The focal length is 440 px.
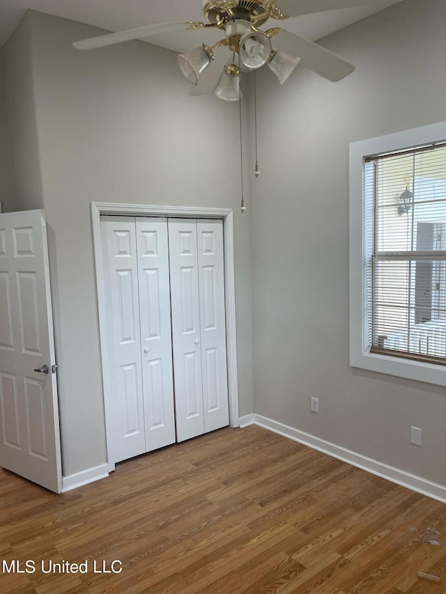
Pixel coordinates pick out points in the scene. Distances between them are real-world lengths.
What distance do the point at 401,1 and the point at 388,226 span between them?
4.54 feet

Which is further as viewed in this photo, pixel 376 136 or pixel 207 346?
pixel 207 346

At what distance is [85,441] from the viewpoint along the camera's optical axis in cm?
314

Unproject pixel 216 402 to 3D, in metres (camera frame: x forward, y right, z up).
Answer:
(3.95, -0.06, -0.96)

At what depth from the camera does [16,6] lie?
271 centimetres

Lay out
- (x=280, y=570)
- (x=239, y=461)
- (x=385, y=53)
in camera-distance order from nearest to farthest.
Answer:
(x=280, y=570) → (x=385, y=53) → (x=239, y=461)

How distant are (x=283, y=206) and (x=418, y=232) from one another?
1.19m

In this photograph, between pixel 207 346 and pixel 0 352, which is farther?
pixel 207 346

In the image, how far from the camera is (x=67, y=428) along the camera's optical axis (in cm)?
305

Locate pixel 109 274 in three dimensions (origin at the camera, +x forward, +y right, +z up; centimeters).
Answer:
(325, -84, 17)

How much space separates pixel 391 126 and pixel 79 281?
92.4 inches

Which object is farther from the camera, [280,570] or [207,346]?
[207,346]

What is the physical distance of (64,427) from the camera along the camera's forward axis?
304 cm

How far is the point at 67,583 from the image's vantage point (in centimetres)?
217

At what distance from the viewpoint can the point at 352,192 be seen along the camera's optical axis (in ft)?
10.2

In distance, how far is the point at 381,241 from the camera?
305 centimetres

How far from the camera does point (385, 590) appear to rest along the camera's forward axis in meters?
2.06

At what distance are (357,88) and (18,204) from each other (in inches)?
102

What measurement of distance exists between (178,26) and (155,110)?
74.1 inches

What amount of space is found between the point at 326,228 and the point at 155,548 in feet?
7.93

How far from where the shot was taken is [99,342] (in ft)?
10.4

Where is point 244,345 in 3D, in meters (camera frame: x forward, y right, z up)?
(4.07, 0.20, -0.45)

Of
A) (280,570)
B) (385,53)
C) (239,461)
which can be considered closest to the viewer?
(280,570)
